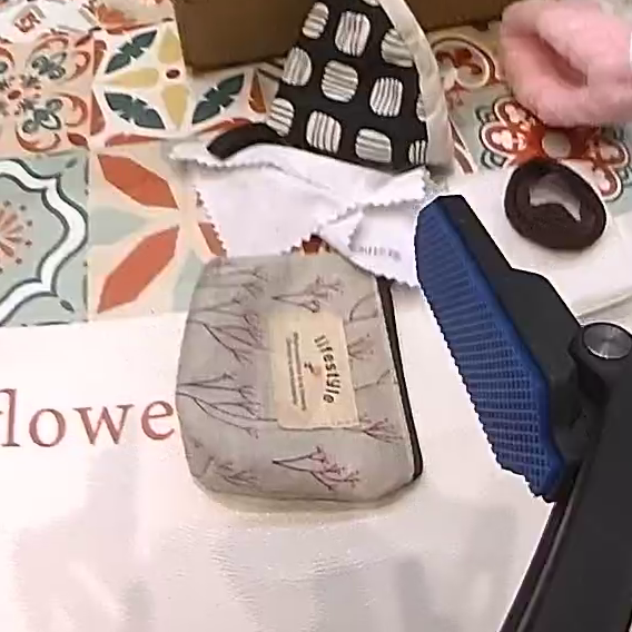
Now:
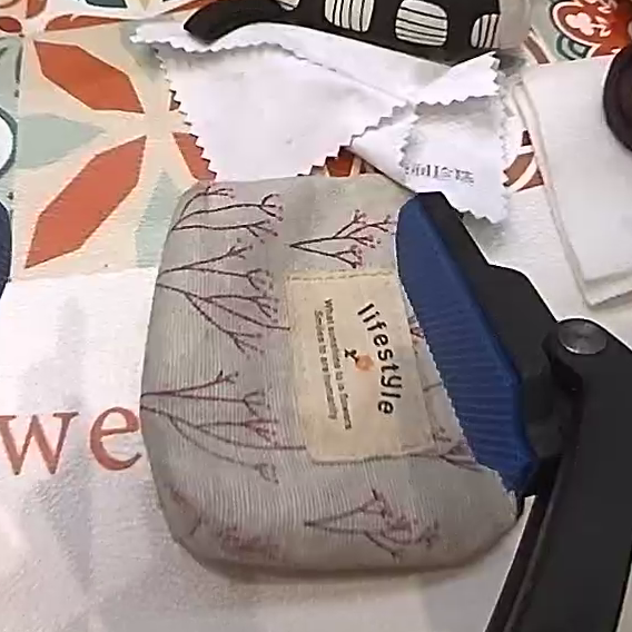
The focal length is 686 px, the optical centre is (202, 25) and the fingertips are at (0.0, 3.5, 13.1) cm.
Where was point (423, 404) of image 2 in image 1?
[353, 398]
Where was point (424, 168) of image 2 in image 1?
[366, 248]
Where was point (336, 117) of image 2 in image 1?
[309, 214]
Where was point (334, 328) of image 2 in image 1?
[298, 350]
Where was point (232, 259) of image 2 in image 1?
[234, 304]
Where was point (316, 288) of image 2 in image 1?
[287, 325]
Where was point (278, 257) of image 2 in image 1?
[264, 304]
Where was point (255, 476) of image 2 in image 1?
[244, 434]
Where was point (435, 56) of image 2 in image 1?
[384, 168]
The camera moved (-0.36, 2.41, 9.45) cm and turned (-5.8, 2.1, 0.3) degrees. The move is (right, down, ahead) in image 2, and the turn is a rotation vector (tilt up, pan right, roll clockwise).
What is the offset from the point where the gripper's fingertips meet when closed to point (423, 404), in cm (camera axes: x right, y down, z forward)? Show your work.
Same point in image 1: (353, 398)
Lens distortion: significant, but it mostly cancels in the depth
With the camera's turn undone = (353, 398) rotated by (5.8, -2.1, -0.3) degrees = (322, 310)
Disparity in x = 322 − 423 = -101 px
Pixels from centre = 322 − 202 = 120 px
Depth = (focal length × move right − pixels from centre × move ahead) / disparity = (686 × (-0.36) − 120 × 9.45) / (-101) = (-246.96 − 1134) / (-101) = -1380.96 / (-101) = 13.7 cm
Right of the camera ≈ 5.2 cm
Down from the camera ≈ 8.9 cm
Offset = (right, down, depth) − fingertips = (5.2, 8.9, 13.7) − (0.0, 3.5, 13.1) = (5.2, 5.4, 0.6) cm
Is that point where the fingertips would close? no
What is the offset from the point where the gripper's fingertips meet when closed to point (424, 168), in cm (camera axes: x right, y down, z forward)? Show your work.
Same point in image 1: (366, 248)
Lens distortion: significant, but it mostly cancels in the depth
With the camera's turn undone = (366, 248) rotated by (5.8, -2.1, -0.3) degrees = (337, 171)
Disparity in x = 337 − 424 = -87 px
Pixels from centre = 337 − 202 = 135 px
Depth = (focal length × move right − pixels from centre × move ahead) / disparity = (686 × (-0.36) − 135 × 9.45) / (-87) = (-246.96 − 1275.75) / (-87) = -1522.71 / (-87) = 17.5 cm
Right of the camera ≈ 6.0 cm
Down from the camera ≈ 3.9 cm
Offset = (right, down, depth) − fingertips = (6.0, 3.9, 17.5) − (0.0, 3.5, 13.1) = (6.0, 0.4, 4.4) cm
Is that point where the fingertips would close? no
